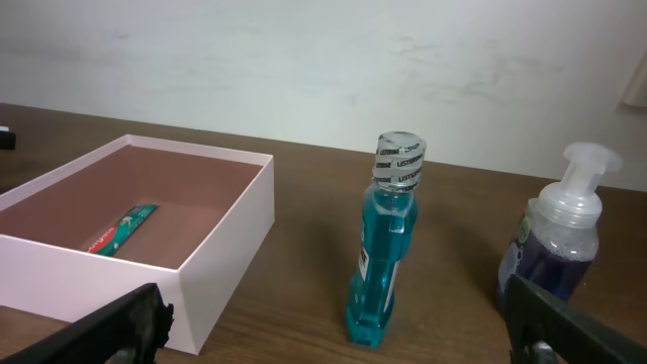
Taking depth into account, what's the distance between the spot at (422, 336) and the spot at (296, 335) in cm? -> 11.0 cm
Which is at a greater distance from the camera, the spot at (296, 335) or the spot at (384, 210)? -> the spot at (296, 335)
Estimate the distance between the camera and the spot at (445, 165). In cm, please. -> 60.6 cm
Tell which is farther away: the spot at (422, 336) or the spot at (540, 176). -> the spot at (540, 176)
Compute the depth of the spot at (298, 103) in camera coordinates. In cm, please. -> 61.5 cm
What's the camera's distance to the spot at (498, 92) in cm? -> 53.4 cm
Roughly how far is the spot at (540, 176) from the spot at (384, 210) in the actual scene in cm? -> 51.4 cm
